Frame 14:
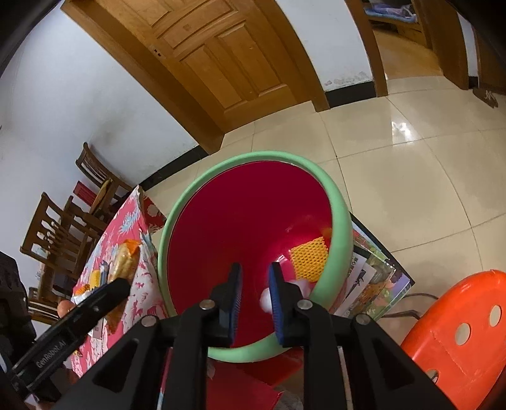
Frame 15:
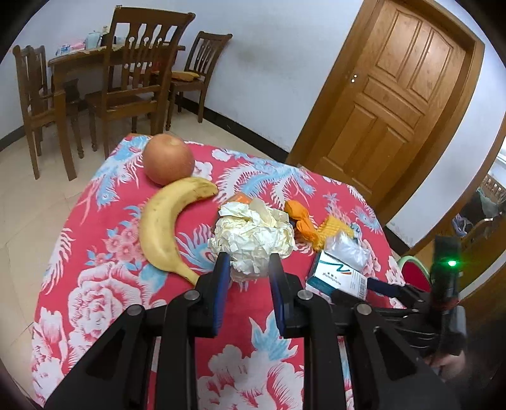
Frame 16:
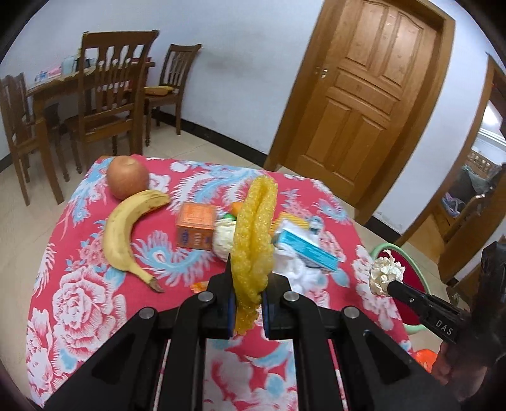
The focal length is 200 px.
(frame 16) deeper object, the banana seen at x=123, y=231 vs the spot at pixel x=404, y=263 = spot at pixel x=404, y=263
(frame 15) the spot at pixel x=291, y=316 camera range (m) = 0.069
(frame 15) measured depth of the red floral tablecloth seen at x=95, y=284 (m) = 0.135
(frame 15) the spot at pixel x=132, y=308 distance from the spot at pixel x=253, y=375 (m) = 0.142
